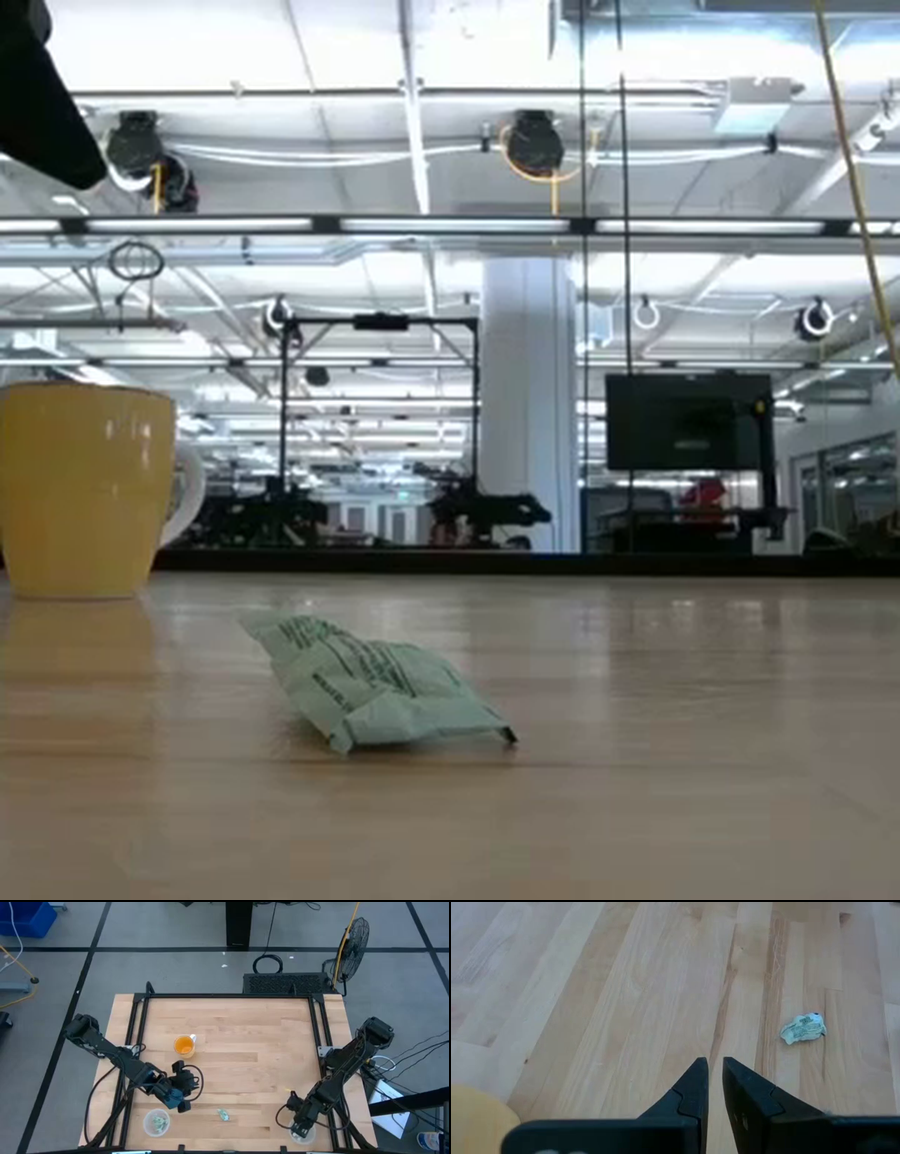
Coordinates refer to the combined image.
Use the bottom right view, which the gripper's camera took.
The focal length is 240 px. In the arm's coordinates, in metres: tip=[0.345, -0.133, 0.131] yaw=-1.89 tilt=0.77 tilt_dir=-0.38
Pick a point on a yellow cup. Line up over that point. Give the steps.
Yellow cup: at (481, 1118)
Spot straight below the gripper: (694, 1100)
Offset right in the picture ~ -0.159 m
Offset up in the picture ~ -0.020 m
Picture right, in the arm's axes = (cos(yaw), sin(yaw)) = (cos(-1.89), sin(-1.89)) = (-0.314, -0.949)
Picture up, in the arm's axes = (-sin(yaw), cos(yaw)) = (0.949, -0.314)
Move = offset right * picture right + offset up * picture up = -0.159 * (-0.314, -0.949) + (-0.020) * (0.949, -0.314) = (0.031, 0.157) m
Target = tip + move = (0.345, -0.133) + (0.031, 0.157) = (0.376, 0.024) m
Distance to move = sqrt(0.031**2 + 0.157**2) = 0.160 m
Lined up to begin with (within 0.02 m)? 0.160 >= 0.02, so no
